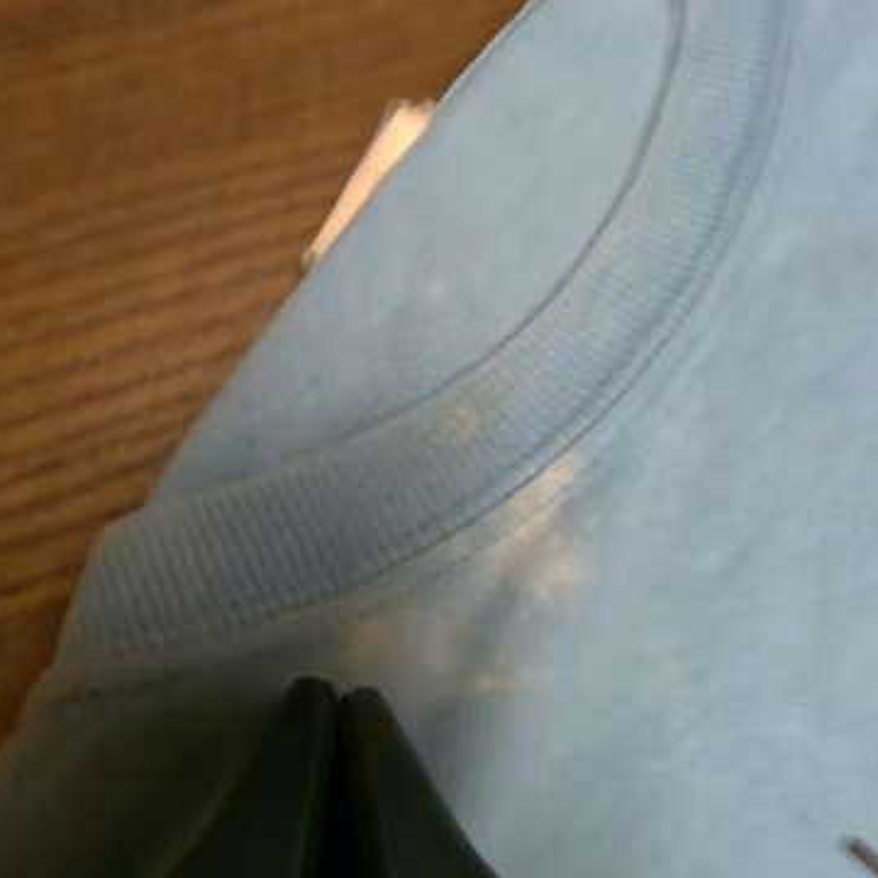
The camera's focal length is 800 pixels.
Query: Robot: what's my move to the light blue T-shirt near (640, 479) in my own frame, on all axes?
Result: 4.3 centimeters to the right / 1.8 centimeters up / 2.8 centimeters forward
